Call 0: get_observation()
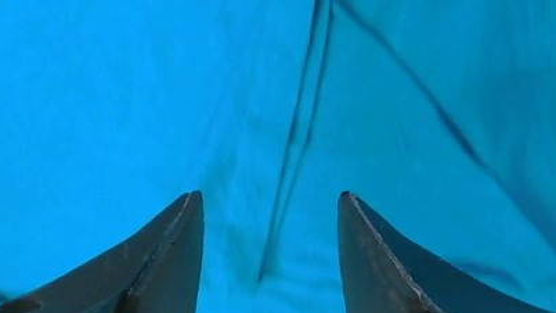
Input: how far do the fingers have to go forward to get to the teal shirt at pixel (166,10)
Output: For the fingertips to be even with the teal shirt at pixel (166,10), the arm must advance 13.2cm.
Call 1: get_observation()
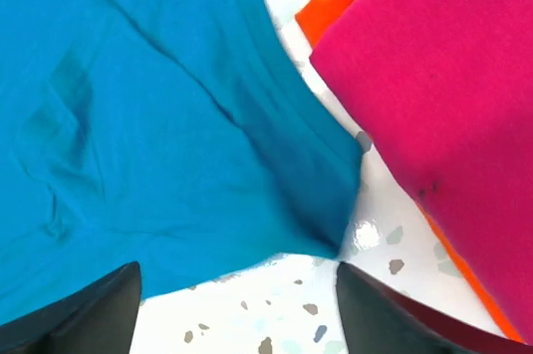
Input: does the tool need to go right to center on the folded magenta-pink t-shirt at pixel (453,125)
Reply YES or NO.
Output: YES
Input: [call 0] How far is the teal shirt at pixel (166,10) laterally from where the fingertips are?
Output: Compared with the fingertips, the teal shirt at pixel (166,10) sits off to the side by 5.0cm left.
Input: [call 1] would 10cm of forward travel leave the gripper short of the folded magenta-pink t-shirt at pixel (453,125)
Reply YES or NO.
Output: NO
